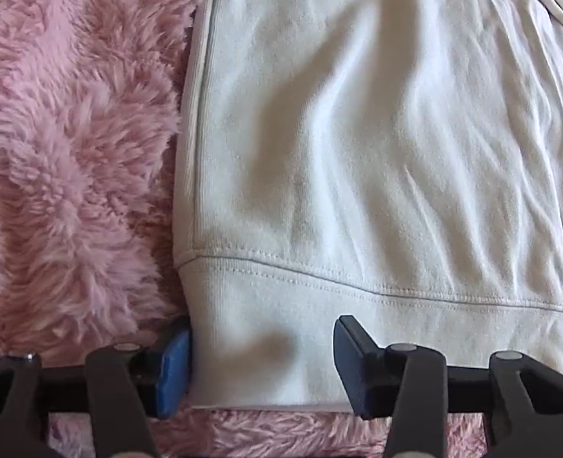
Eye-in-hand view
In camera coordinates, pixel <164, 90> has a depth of 0.18 m.
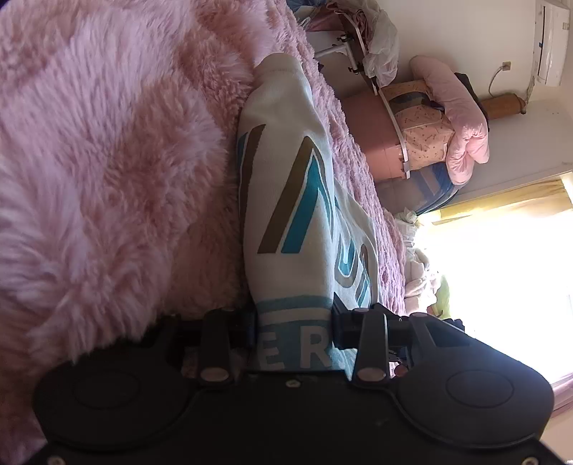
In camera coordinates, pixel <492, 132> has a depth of 1.67 m.
